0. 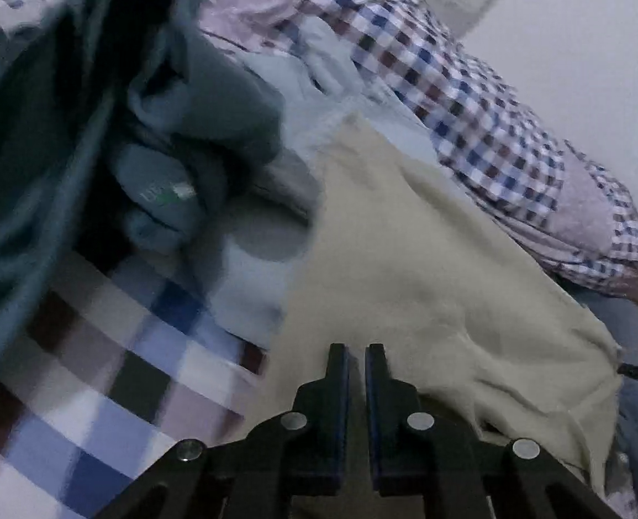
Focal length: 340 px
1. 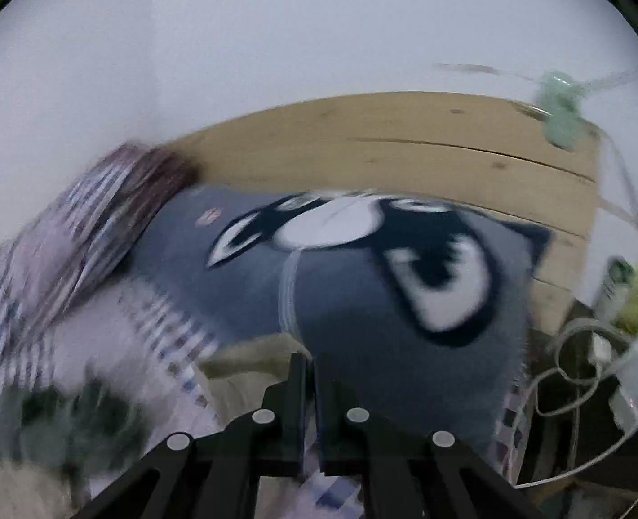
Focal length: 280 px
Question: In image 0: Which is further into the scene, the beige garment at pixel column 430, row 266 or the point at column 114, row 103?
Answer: the beige garment at pixel column 430, row 266

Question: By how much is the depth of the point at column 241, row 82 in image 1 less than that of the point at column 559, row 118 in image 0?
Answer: 17.9 centimeters

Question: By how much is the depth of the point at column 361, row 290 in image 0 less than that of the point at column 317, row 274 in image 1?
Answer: 16.1 centimeters

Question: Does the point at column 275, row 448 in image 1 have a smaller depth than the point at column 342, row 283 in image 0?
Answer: yes

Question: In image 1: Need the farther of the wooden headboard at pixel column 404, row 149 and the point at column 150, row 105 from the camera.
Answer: the point at column 150, row 105

